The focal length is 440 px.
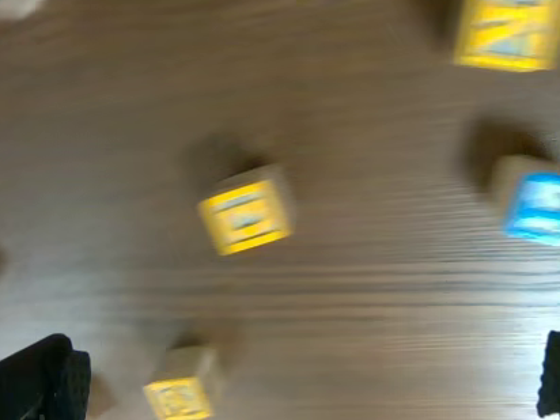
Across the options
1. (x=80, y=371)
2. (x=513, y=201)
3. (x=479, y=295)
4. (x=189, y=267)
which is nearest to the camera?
(x=80, y=371)

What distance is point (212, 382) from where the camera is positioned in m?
0.28

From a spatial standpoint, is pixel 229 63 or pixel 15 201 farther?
pixel 15 201

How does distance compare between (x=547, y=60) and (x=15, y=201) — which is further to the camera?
(x=15, y=201)

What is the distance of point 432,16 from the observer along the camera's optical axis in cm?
19.4

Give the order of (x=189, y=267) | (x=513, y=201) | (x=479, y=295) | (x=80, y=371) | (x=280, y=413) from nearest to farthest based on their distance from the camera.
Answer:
(x=80, y=371) < (x=513, y=201) < (x=479, y=295) < (x=189, y=267) < (x=280, y=413)

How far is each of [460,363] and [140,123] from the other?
0.23 metres

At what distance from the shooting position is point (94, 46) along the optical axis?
223 mm

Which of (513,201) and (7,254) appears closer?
(513,201)

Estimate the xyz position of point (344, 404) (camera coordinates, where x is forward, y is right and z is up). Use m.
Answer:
(0.283, 0.042, -0.125)

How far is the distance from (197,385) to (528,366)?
0.707 ft

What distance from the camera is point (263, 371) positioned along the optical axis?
0.928ft

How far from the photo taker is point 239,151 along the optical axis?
231mm

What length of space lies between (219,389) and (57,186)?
6.34 inches

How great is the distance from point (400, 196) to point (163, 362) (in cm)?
17.4

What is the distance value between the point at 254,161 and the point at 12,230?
0.16 meters

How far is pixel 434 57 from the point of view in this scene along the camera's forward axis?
0.20 meters

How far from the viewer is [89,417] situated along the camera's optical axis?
2.89 inches

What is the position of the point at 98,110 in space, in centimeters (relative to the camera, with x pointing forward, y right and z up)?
(23.5, -9.6, 5.3)

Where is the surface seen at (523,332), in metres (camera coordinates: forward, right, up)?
(0.245, 0.138, -0.069)

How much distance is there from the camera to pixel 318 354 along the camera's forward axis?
0.891ft

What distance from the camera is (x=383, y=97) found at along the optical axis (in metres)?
0.21
